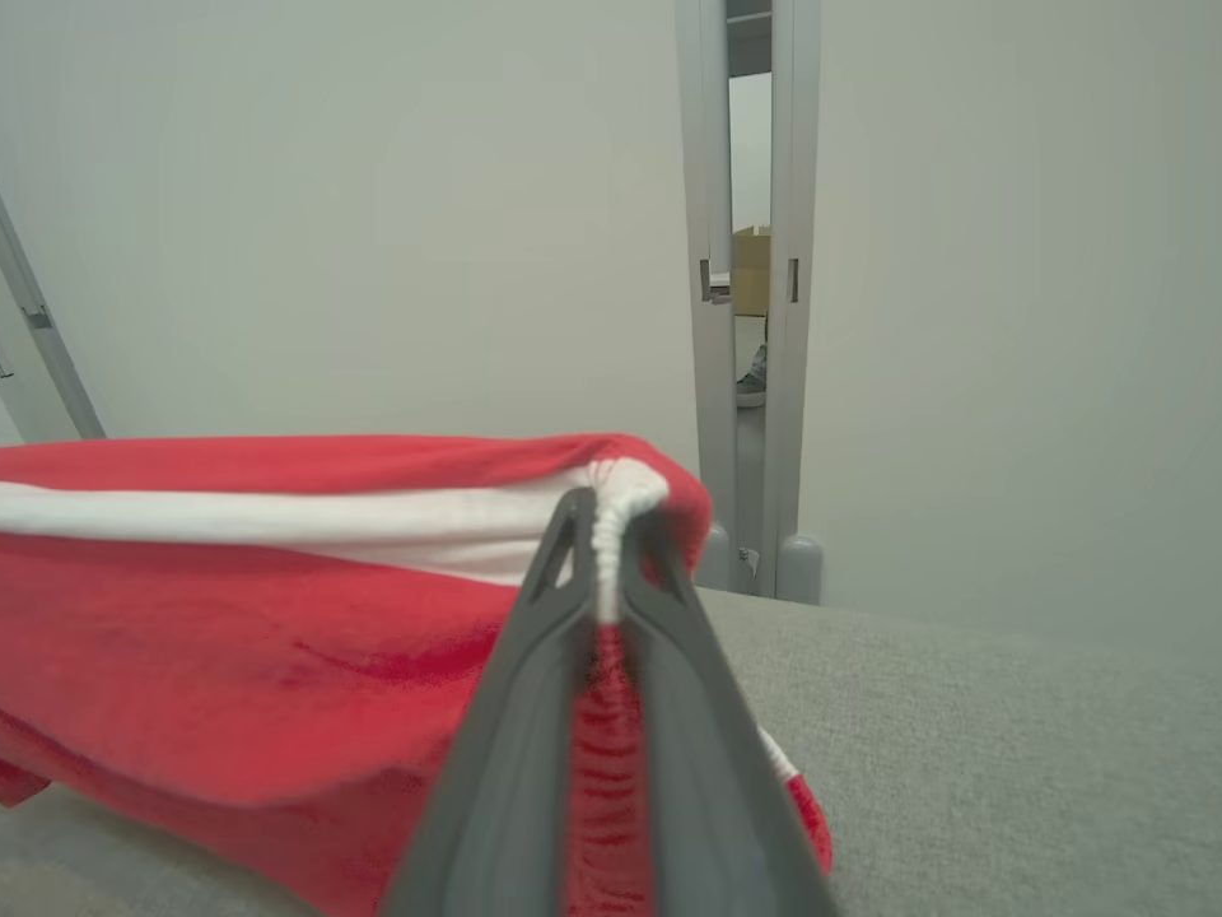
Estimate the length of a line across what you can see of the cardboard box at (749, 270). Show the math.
Real size ≈ 7.1 cm
Edges: (748, 316), (751, 228)
Size in the image = √((751 - 748)² + (316 - 228)²) = 88 px
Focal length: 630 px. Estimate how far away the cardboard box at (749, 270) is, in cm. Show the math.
Distance = focal length × real size / size in the image = 630 × 7.1 / 88 = 50.8 cm
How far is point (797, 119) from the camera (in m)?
0.46
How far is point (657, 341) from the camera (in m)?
0.58
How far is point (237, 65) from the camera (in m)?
0.62
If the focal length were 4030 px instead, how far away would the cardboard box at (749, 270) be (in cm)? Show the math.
Distance = focal length × real size / size in the image = 4030 × 7.1 / 88 = 325.1 cm
